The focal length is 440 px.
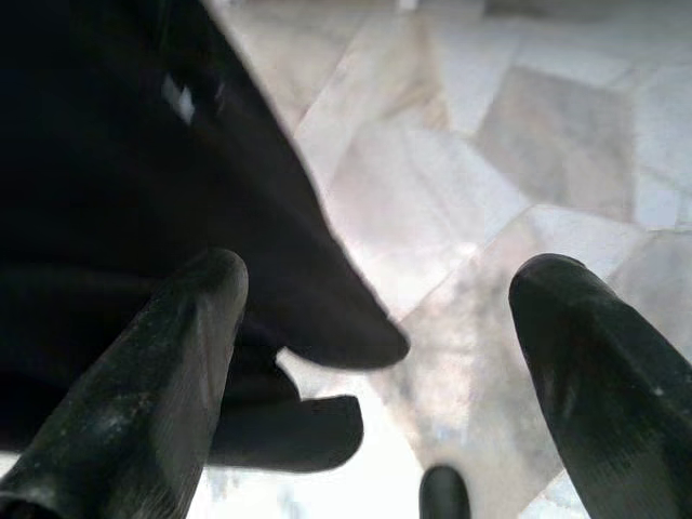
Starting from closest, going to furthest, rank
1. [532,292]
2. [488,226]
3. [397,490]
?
[532,292]
[397,490]
[488,226]

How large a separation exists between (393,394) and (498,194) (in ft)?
1.291

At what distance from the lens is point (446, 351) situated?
684mm

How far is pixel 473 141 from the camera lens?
2.704 ft

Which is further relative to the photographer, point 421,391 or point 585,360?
point 421,391

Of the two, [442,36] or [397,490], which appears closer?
[397,490]

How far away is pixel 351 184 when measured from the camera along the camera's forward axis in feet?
2.695

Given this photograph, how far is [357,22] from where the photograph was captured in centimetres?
92.4

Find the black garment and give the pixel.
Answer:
(119, 216)

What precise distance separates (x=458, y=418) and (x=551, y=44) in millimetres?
738

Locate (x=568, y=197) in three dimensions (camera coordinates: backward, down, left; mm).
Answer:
(-771, -105, -382)

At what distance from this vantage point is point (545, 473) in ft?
1.999

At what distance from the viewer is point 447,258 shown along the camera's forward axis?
745mm

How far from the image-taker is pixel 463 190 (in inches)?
31.15

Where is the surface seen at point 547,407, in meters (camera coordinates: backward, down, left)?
(-0.086, 0.029, -0.039)

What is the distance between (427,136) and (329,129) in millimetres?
190

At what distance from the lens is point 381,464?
63.6 centimetres

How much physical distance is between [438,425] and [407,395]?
0.202ft
